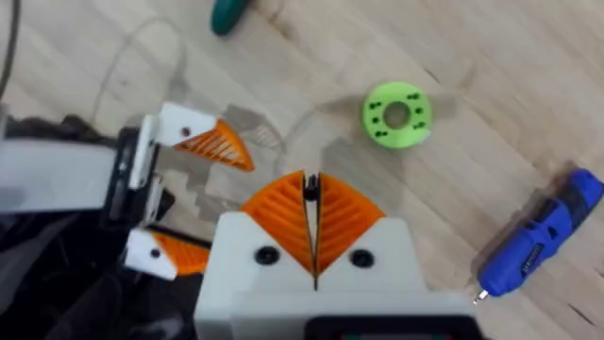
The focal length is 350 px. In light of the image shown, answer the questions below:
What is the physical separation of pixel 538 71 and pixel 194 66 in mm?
463

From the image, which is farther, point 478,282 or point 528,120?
point 478,282

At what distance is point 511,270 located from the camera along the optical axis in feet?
1.49

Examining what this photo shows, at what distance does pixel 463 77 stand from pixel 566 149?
0.17 metres

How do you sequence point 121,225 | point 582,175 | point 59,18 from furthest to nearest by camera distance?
point 59,18 > point 582,175 > point 121,225

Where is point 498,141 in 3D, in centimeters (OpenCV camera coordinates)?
(26.2, -3.2, 47.0)

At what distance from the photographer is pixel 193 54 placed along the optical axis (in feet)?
1.59

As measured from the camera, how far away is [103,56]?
49.4cm

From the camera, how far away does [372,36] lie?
0.46 meters

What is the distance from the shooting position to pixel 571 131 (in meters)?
0.46

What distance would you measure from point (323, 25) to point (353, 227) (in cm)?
37.1

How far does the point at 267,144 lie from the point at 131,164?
0.692 ft

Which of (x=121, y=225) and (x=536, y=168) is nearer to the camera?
(x=121, y=225)

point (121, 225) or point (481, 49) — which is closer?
point (121, 225)

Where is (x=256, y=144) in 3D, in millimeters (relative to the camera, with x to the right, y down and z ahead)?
(-72, -29, 498)

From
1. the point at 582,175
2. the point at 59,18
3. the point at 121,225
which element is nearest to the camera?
the point at 121,225

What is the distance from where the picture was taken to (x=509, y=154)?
47.2cm

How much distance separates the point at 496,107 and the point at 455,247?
0.672 ft

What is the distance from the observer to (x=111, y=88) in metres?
0.50

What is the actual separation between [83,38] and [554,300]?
77.6 cm

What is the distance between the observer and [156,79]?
0.49 meters

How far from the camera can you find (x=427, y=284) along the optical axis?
0.51m

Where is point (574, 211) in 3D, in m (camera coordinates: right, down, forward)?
(0.343, 0.059, 0.441)
